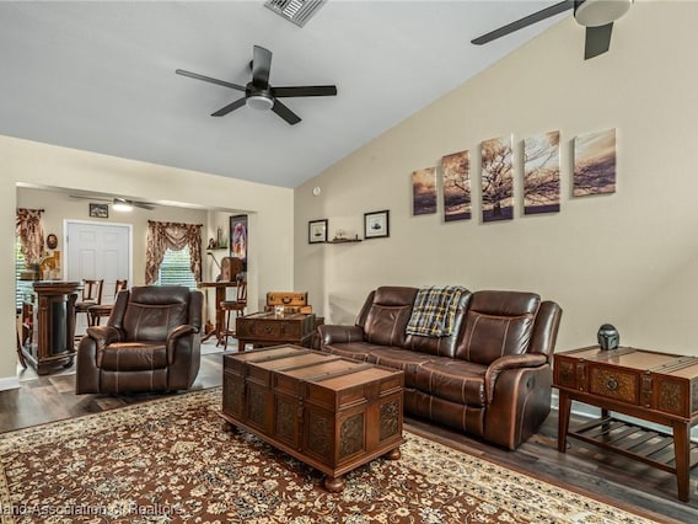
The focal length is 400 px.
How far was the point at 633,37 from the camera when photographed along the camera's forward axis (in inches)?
124

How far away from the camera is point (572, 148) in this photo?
349cm

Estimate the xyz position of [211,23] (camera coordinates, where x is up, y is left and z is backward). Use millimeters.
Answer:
(1836, 1057, -3104)

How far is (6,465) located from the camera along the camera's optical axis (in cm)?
245

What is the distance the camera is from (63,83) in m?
3.47

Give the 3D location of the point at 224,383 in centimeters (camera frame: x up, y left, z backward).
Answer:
(-93, 96, -309)

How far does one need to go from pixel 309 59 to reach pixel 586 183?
2660 mm

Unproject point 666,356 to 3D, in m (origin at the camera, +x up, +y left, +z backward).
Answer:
(-0.62, -2.09, -2.61)

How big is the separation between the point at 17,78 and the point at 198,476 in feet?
11.5

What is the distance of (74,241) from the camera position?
6869 mm

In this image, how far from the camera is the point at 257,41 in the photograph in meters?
3.34

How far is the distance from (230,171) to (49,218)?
11.3 ft

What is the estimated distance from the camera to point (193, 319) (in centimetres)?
427

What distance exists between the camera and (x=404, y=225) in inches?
190

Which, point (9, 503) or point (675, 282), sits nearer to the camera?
point (9, 503)

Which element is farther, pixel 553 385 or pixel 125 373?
pixel 125 373

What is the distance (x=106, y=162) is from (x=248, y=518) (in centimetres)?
425

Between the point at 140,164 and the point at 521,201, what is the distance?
4.35 m

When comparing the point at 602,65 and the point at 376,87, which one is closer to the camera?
the point at 602,65

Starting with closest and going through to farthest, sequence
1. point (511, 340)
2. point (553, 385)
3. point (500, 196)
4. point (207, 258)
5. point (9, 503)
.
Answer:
point (9, 503), point (553, 385), point (511, 340), point (500, 196), point (207, 258)

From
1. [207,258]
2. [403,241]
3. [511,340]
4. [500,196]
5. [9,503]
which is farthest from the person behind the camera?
[207,258]

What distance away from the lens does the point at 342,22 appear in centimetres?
327

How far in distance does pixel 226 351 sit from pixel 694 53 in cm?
605
